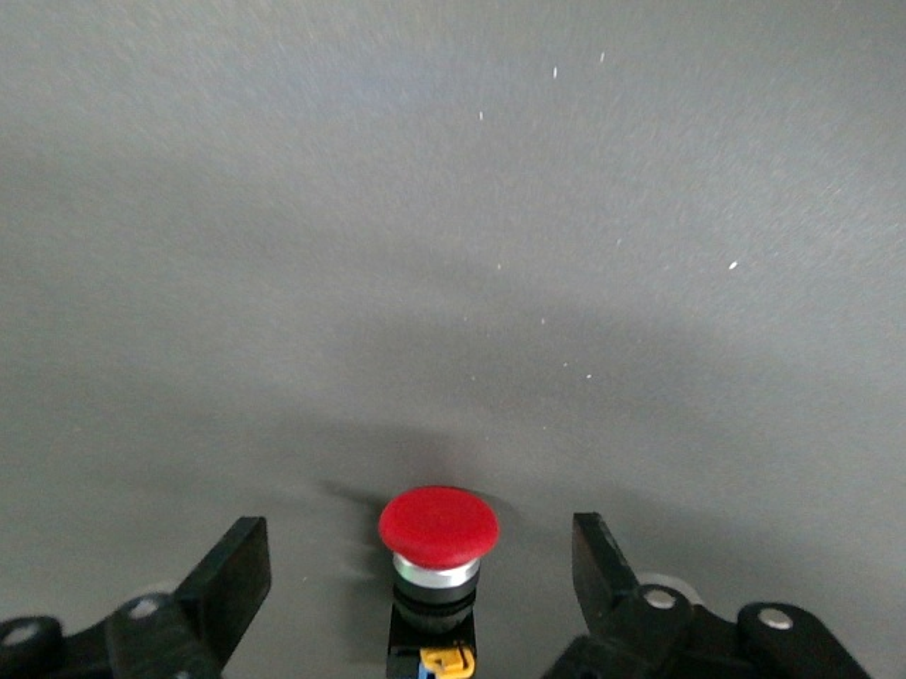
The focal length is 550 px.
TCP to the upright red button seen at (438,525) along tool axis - 13mm.
